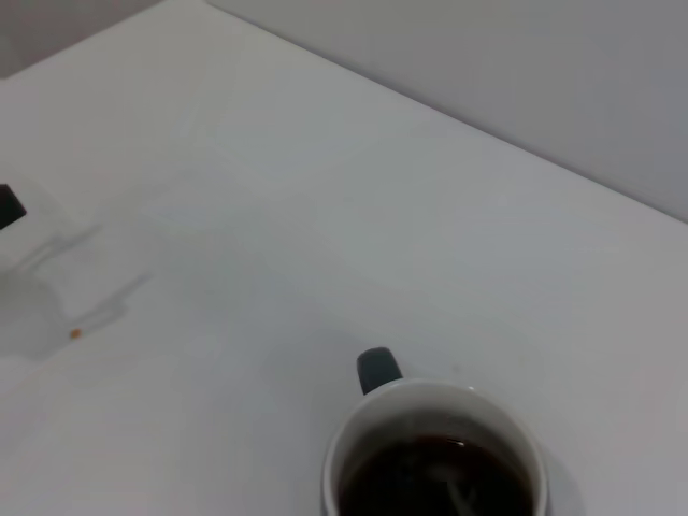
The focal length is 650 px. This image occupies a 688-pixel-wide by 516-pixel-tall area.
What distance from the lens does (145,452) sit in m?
0.342

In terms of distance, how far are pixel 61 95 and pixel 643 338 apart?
1.687 feet

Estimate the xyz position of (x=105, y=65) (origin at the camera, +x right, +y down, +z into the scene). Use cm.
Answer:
(-23.0, -18.3, 61.7)

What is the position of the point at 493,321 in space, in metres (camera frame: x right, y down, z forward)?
(0.082, 0.036, 0.375)

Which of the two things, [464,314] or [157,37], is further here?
[157,37]

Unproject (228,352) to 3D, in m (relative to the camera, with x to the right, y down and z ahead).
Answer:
(-0.072, 0.054, 0.380)

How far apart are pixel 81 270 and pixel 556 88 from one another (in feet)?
1.085

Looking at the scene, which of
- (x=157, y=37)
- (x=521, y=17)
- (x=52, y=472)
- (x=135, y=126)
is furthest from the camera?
(x=157, y=37)

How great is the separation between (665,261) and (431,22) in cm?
21.8

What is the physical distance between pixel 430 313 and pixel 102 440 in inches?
7.61

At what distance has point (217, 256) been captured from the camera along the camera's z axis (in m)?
0.432

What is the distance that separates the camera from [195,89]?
572mm

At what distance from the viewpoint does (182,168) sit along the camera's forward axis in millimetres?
499

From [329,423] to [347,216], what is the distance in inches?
6.08

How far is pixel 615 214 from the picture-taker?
42.2cm

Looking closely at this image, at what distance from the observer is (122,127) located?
54.4 centimetres

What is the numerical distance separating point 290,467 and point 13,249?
0.266 metres

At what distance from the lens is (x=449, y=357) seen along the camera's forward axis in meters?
0.362

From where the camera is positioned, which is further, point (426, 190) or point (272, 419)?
point (426, 190)

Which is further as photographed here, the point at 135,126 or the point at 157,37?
the point at 157,37

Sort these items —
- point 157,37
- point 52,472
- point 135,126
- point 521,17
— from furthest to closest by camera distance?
point 157,37, point 135,126, point 521,17, point 52,472

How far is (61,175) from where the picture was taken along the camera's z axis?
0.509 m

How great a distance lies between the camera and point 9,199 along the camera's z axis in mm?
342
